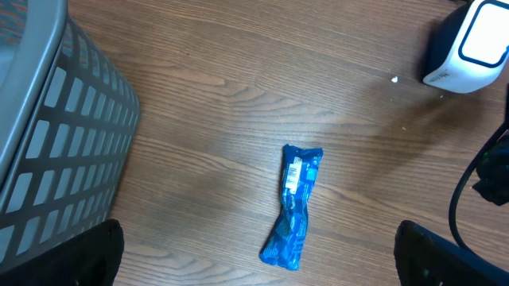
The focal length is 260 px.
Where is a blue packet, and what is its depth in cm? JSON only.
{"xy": [281, 250], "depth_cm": 38.2}
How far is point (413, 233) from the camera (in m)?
0.079
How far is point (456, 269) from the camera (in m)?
0.062
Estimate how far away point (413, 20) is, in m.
0.447
